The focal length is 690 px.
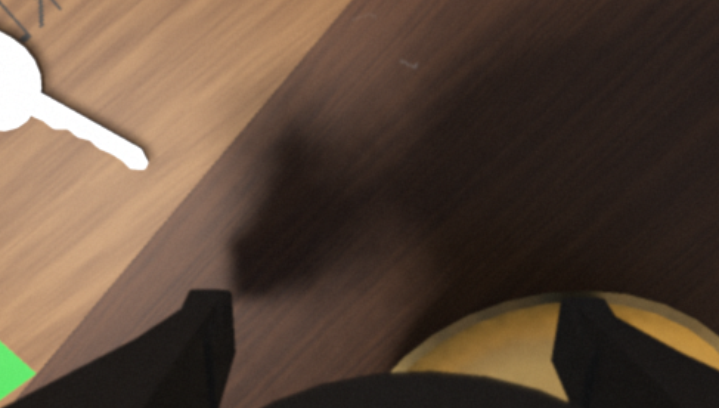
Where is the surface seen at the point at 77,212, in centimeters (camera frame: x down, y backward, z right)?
(0.2, -18.7, -7.7)

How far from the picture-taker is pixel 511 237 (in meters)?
0.19

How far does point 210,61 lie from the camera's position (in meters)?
0.17

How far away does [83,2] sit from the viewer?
168 millimetres

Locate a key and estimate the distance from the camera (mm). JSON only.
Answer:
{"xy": [15, 89], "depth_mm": 172}

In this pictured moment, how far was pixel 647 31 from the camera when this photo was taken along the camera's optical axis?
17.4 cm

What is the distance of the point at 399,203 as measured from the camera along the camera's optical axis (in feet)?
0.62

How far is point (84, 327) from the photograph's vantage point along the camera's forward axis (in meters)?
0.20

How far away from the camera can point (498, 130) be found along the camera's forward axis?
182mm

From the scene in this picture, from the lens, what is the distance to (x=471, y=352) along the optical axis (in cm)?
19.9

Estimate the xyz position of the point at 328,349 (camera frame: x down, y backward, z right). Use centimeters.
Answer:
(4.4, -20.3, -0.9)
